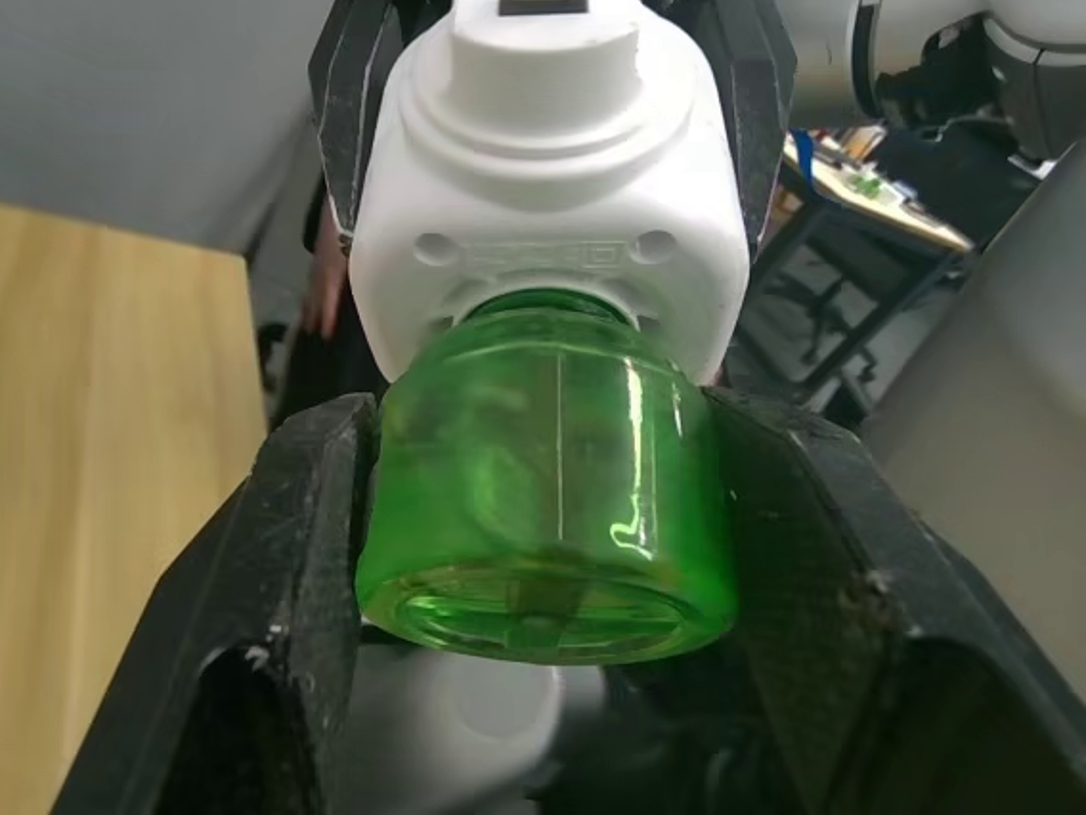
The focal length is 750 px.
the green bottle @ (547, 527) width, estimated: 0.038 metres
estimated depth of the green bottle @ (547, 527): 0.072 metres
